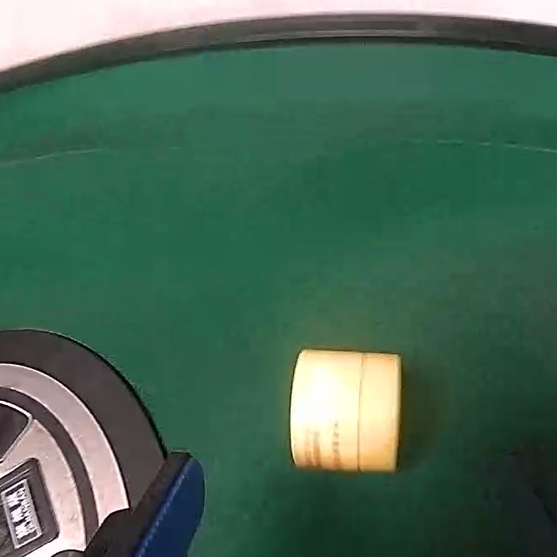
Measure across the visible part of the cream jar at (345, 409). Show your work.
True size ≈ 3.6 cm
Endpoints: (343, 471), (348, 350)
Apparent size = √((348 − 343)² + (471 − 350)²) = 121 px
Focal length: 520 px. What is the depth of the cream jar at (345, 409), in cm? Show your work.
Depth = focal length × true size ÷ apparent size = 520 × 3.6 ÷ 121 = 15.5 cm
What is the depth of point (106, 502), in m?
0.164
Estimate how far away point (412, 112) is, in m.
0.278
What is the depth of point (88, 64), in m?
0.372
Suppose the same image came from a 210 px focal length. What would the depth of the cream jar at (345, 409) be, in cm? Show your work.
Depth = focal length × true size ÷ apparent size = 210 × 3.6 ÷ 121 = 6.2 cm
